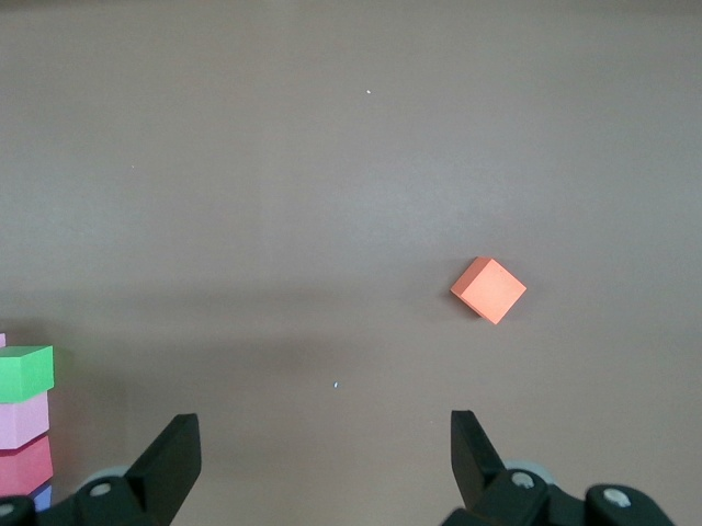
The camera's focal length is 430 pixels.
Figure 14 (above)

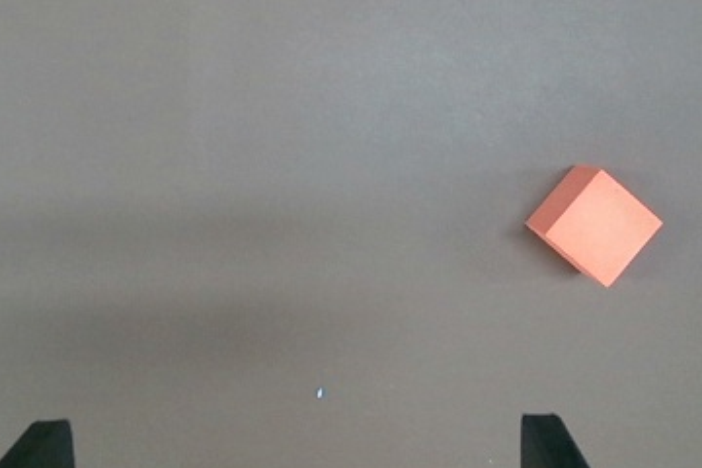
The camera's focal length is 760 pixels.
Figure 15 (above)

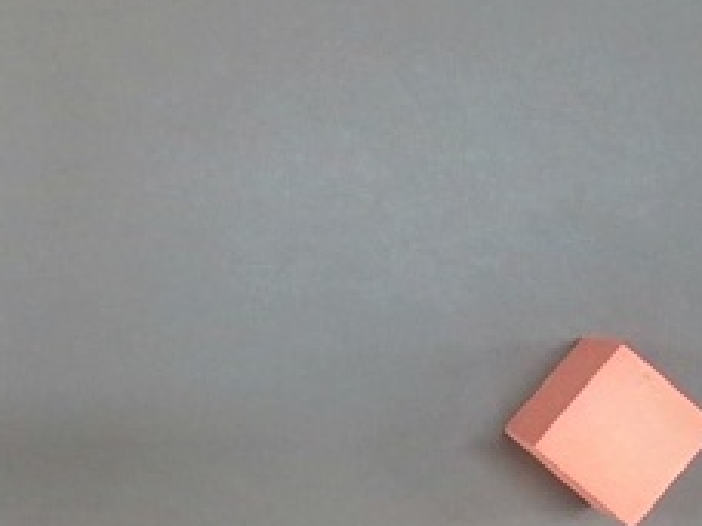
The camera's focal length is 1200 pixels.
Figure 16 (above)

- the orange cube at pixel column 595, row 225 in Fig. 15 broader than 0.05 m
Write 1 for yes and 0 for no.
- 1
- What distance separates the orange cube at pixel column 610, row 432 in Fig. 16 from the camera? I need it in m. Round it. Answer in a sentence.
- The camera's distance to the orange cube at pixel column 610, row 432 in Fig. 16 comes out to 0.53 m.
